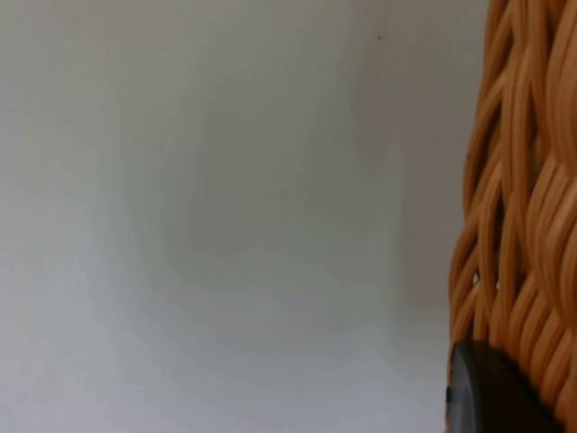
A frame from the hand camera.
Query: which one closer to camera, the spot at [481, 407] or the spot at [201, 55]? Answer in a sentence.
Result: Comparing the spot at [481, 407] with the spot at [201, 55], the nearer to the camera is the spot at [481, 407].
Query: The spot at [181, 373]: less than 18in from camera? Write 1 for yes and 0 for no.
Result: 1
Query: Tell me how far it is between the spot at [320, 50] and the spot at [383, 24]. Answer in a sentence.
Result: From the spot at [320, 50] to the spot at [383, 24] it is 1in.
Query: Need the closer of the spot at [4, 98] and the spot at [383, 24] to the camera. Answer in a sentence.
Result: Between the spot at [4, 98] and the spot at [383, 24], the one that comes first in depth is the spot at [4, 98].
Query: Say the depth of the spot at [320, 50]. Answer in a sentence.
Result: From where the picture was taken, the spot at [320, 50] is about 8in away.
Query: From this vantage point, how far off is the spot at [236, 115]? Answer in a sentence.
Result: In this image, the depth of the spot at [236, 115] is roughly 8in.
